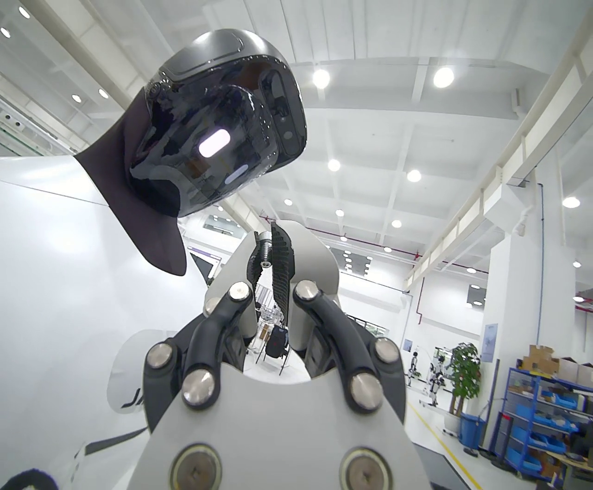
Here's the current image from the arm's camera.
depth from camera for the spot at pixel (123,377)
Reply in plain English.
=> The depth is 0.16 m.
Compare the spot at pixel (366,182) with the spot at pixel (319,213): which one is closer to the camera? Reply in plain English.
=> The spot at pixel (366,182), it seems.
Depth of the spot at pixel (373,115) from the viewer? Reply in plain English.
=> It's 4.40 m away.
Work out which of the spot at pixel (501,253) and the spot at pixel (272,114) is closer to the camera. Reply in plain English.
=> Should be the spot at pixel (272,114).
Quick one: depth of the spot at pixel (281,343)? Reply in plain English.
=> Roughly 4.01 m from the viewpoint.
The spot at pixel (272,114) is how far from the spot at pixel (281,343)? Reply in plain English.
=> Somewhere around 4.27 m.
